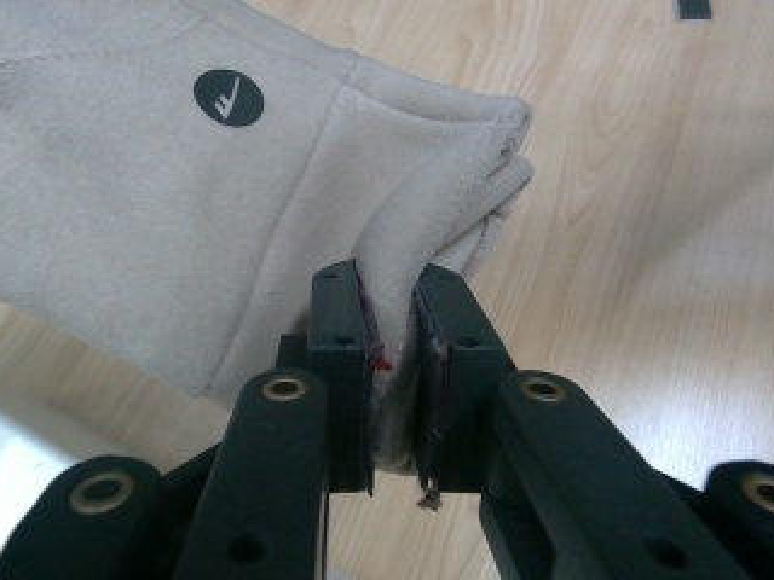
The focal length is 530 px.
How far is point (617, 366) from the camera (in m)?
0.289
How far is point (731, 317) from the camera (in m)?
0.291
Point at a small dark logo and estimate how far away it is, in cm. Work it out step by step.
Position in the image: (233, 109)
Opposite edges: (197, 97), (262, 97)
Apparent size = 262 - 197 = 65 px
True size ≈ 2.0 cm
Distance = focal length · true size / apparent size = 530 · 2.0 / 65 = 16.3 cm
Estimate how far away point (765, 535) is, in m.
0.052
